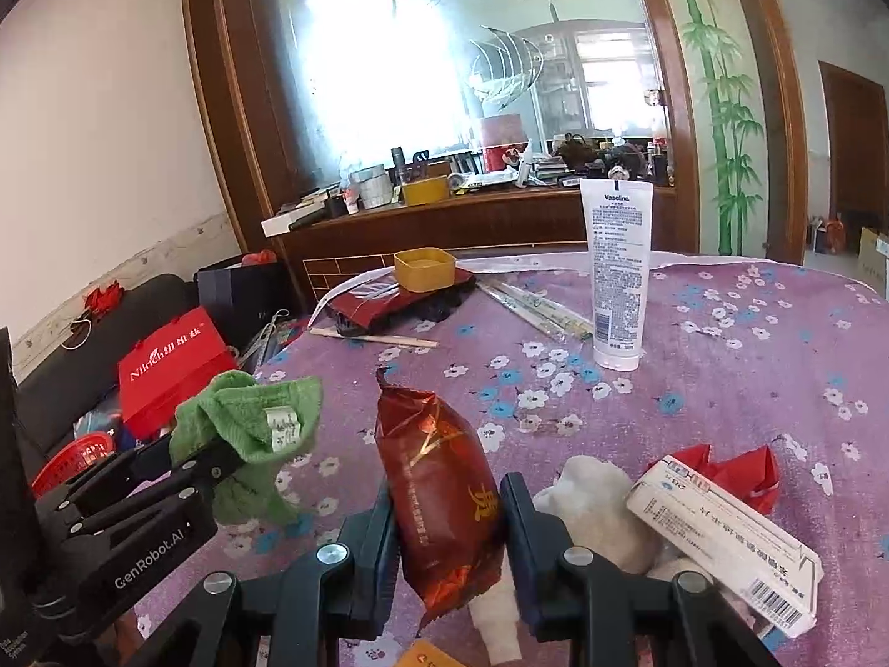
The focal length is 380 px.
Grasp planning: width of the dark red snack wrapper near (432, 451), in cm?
2.9
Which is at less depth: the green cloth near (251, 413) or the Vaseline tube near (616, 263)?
green cloth
